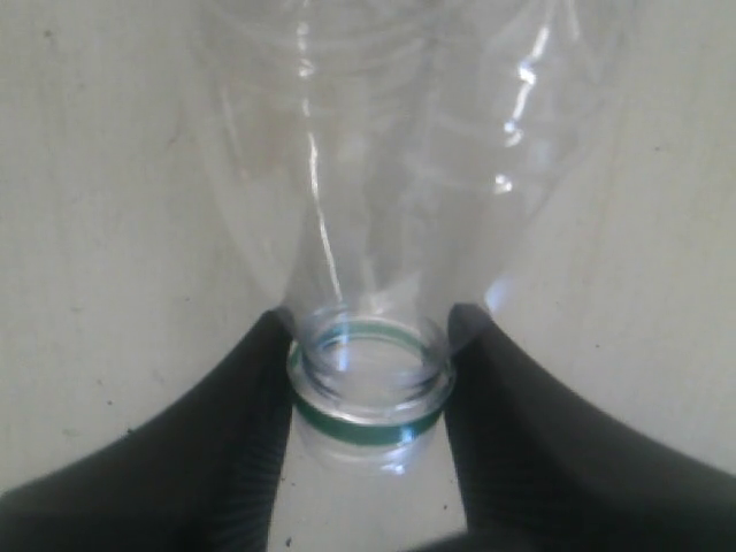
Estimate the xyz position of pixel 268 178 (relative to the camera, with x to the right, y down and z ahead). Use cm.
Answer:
(-2.1, -1.5, 12.1)

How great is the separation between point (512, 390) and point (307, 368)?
0.139 feet

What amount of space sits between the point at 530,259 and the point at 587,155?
0.03 metres

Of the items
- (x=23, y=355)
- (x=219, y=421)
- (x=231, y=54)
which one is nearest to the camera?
(x=219, y=421)

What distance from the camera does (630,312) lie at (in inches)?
5.33

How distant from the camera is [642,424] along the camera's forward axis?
14.7 centimetres

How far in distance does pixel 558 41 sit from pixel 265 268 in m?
0.08

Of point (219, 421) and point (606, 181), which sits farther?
point (606, 181)

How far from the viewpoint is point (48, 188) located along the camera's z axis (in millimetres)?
119

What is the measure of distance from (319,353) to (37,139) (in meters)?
0.07

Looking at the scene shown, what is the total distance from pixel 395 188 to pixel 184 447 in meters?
0.07

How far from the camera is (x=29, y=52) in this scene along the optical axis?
0.11 metres

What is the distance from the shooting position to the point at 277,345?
11.0 cm

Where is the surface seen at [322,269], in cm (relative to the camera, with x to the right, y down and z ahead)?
(-1.0, 0.4, 12.9)

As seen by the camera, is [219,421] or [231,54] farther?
[231,54]

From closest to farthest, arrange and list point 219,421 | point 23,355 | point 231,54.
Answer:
point 219,421, point 231,54, point 23,355

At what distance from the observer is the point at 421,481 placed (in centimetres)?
14.9

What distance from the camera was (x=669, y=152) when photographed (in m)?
0.12

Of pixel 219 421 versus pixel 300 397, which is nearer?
pixel 219 421

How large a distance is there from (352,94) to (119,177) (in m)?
0.05

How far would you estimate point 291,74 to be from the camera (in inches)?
4.43

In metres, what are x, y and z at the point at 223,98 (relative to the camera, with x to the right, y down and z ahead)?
(-0.029, -0.031, 0.114)

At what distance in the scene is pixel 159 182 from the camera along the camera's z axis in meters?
0.12
